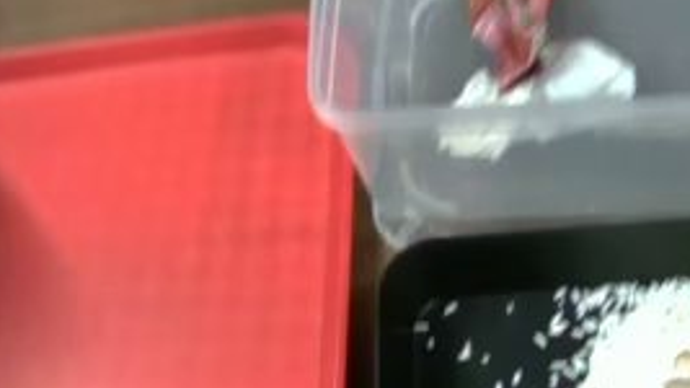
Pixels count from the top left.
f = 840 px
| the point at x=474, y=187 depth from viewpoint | 36.1 centimeters. |
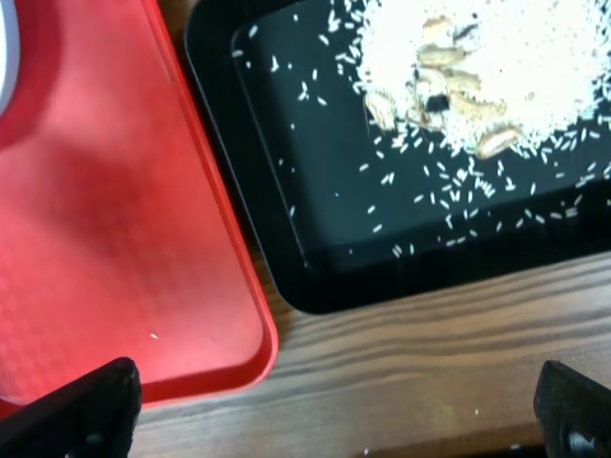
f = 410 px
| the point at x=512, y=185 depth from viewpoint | 23.9 centimeters. |
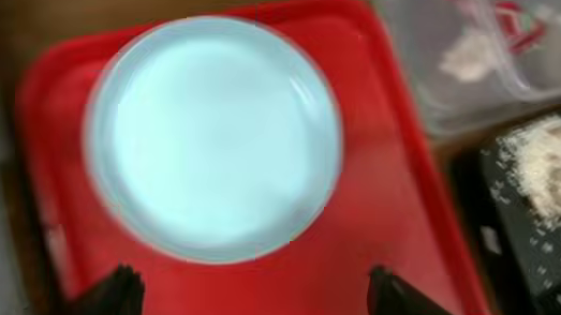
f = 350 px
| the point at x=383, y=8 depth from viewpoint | 32.8 centimeters. |
